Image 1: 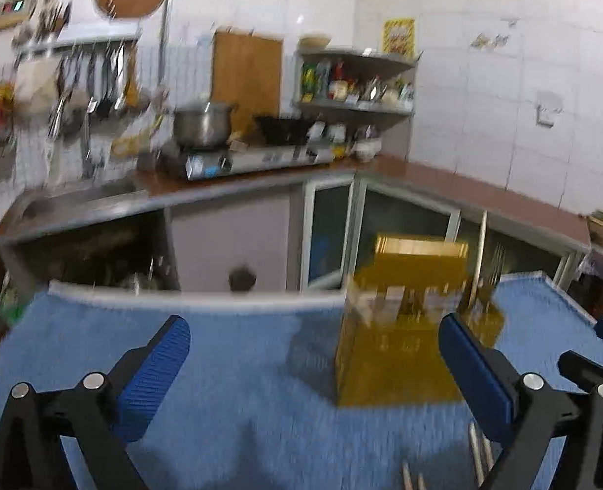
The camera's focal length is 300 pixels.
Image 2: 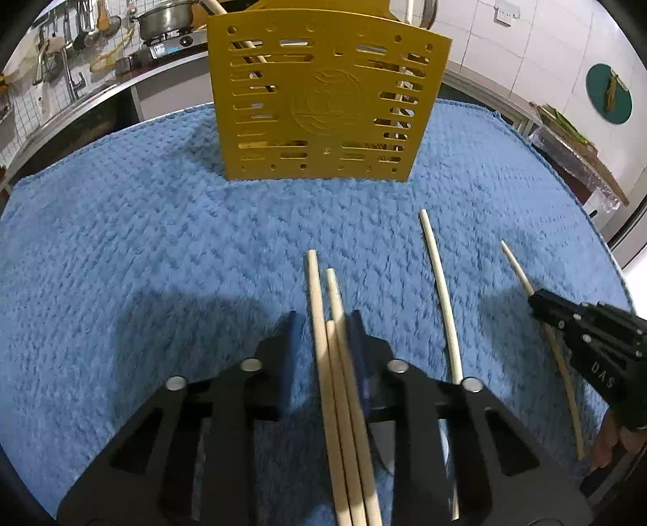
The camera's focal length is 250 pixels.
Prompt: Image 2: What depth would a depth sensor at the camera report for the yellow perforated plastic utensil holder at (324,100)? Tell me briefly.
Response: Approximately 13.7 cm.

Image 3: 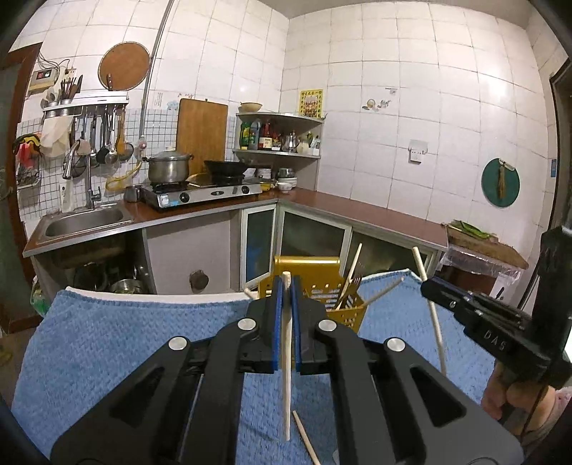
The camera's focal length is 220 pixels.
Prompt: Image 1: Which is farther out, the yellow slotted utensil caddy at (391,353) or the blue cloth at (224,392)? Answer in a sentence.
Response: That would be the blue cloth.

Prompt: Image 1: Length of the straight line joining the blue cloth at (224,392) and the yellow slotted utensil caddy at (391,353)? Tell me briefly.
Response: Just about 18.4 cm.

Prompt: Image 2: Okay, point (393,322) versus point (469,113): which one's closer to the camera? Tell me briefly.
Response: Point (393,322).

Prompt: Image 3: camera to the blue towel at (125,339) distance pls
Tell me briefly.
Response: About 27.9 cm from the camera.

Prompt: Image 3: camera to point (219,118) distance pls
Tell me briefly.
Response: About 152.8 cm.

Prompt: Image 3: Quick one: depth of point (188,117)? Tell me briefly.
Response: Approximately 132.9 cm.

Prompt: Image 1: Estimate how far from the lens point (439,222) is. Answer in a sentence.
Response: It's about 115.4 cm away.

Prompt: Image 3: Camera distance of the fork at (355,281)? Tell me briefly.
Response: Approximately 32.7 cm.

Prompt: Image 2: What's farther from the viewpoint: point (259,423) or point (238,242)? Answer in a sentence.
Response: Point (238,242) is further away.

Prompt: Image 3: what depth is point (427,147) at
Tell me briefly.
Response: Approximately 128.1 cm.

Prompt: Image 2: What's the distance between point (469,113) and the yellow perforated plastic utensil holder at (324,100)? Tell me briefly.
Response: Around 40.1 cm, point to point.

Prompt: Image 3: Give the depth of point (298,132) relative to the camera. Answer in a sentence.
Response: The depth is 183.7 cm.

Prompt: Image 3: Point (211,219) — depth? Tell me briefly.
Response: About 118.5 cm from the camera.

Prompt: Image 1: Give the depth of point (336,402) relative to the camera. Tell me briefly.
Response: 29.8 cm, roughly.

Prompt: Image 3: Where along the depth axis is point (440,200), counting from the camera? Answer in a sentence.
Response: I'd estimate 130.4 cm.

